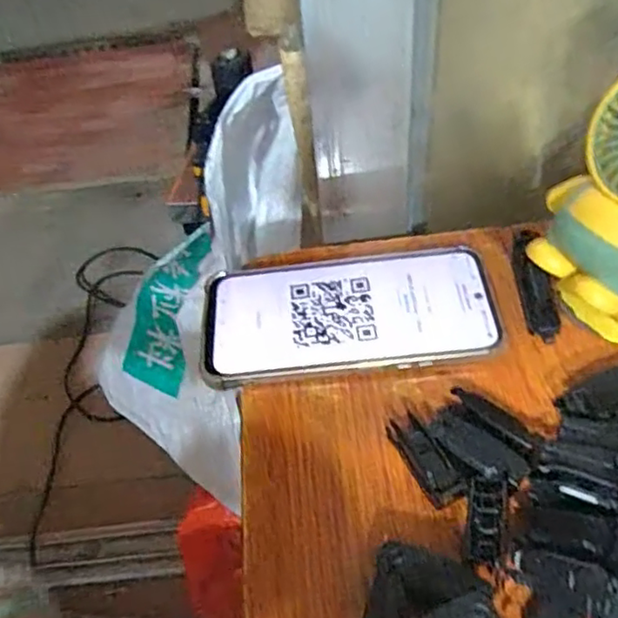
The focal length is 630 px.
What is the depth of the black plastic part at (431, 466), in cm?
30.6
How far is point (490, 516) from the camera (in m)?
0.276
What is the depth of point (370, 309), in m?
0.360
